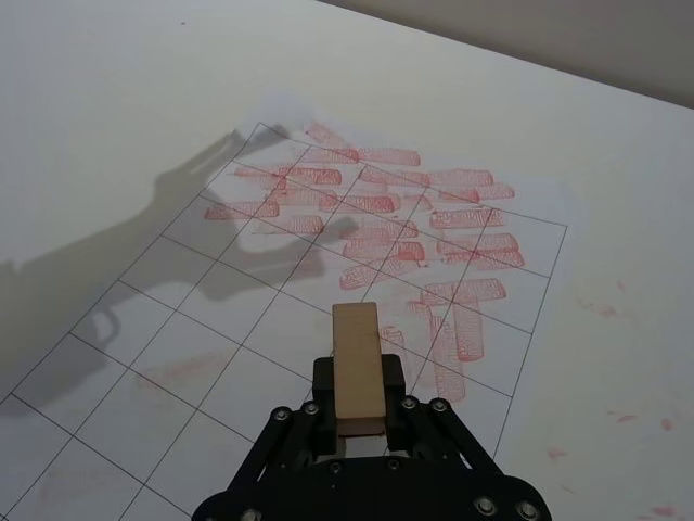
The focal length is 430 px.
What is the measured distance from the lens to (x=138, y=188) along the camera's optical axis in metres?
0.266

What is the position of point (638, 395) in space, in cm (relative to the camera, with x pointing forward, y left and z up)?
(18.1, -12.4, -5.8)

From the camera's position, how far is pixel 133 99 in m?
0.304

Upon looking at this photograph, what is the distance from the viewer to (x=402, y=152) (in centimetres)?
26.0

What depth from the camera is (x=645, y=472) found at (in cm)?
16.7

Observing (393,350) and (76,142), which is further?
(76,142)

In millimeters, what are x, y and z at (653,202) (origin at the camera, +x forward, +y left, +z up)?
(226, -163, 31)

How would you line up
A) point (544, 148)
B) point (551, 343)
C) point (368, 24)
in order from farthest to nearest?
1. point (368, 24)
2. point (544, 148)
3. point (551, 343)

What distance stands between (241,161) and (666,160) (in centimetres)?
24.9

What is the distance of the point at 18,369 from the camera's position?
0.697 feet

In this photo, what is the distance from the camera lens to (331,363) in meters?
0.165

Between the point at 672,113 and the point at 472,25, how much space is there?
0.512 feet

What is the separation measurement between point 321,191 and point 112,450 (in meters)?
0.166

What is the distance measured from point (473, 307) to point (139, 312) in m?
0.172

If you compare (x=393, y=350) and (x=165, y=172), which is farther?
(x=165, y=172)

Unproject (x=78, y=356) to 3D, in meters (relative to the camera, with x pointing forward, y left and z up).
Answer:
(0.214, 0.136, -0.048)

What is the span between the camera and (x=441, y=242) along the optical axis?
227mm

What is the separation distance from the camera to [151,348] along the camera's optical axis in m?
0.213

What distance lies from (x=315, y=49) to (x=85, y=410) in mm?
271

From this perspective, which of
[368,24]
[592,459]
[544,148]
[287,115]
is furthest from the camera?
[368,24]

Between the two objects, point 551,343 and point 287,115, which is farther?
point 287,115

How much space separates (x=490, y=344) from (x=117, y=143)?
0.265m

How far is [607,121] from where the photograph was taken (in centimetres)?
26.1
